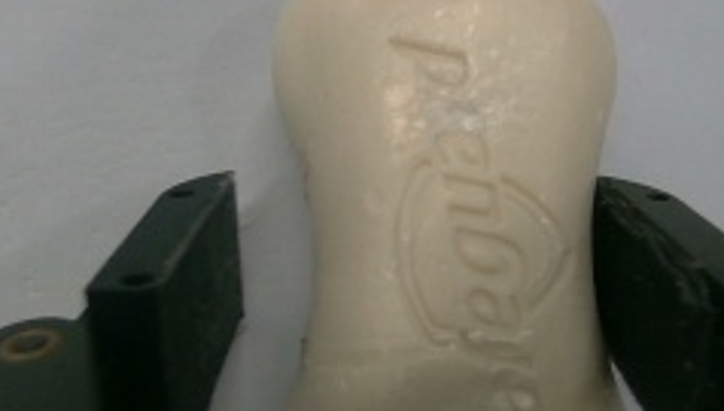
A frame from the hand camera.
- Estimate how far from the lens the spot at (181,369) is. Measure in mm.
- 73 mm.
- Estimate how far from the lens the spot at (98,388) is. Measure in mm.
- 65 mm.
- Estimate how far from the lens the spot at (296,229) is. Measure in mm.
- 112 mm.
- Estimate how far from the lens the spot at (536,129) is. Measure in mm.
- 84 mm.
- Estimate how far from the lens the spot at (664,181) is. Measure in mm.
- 118 mm.
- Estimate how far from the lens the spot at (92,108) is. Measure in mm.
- 113 mm.
